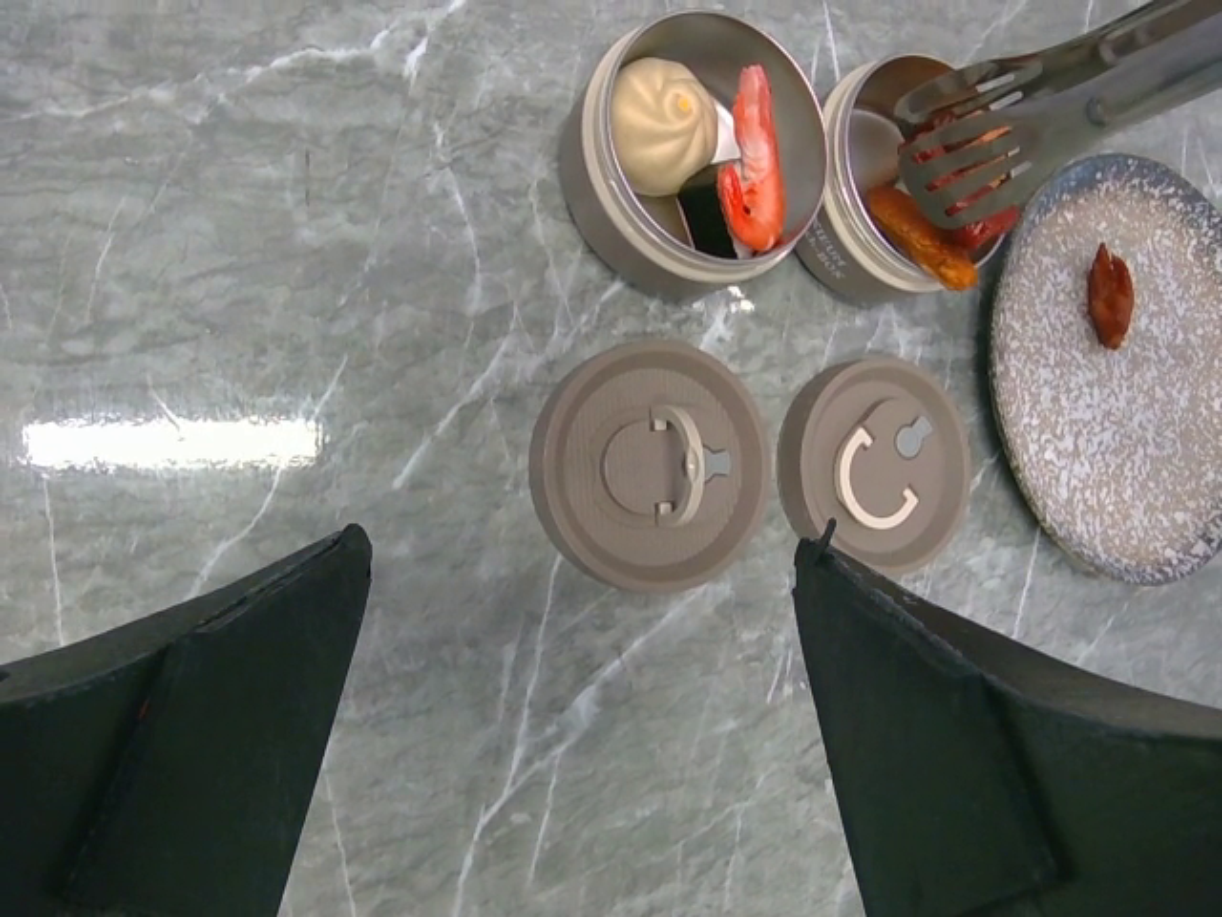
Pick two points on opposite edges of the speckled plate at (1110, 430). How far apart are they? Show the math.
Real size ≈ 26.1 cm
Edges: (1106, 155), (1106, 574)
Size in the image = 574 - 155 = 419 px
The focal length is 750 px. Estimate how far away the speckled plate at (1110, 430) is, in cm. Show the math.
Depth = focal length * real size / size in the image = 750 * 26.1 / 419 = 46.7 cm
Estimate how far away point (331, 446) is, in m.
0.304
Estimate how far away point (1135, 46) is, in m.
0.261
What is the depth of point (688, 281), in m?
0.330
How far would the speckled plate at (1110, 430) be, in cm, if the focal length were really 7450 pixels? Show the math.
Depth = focal length * real size / size in the image = 7450 * 26.1 / 419 = 464.1 cm
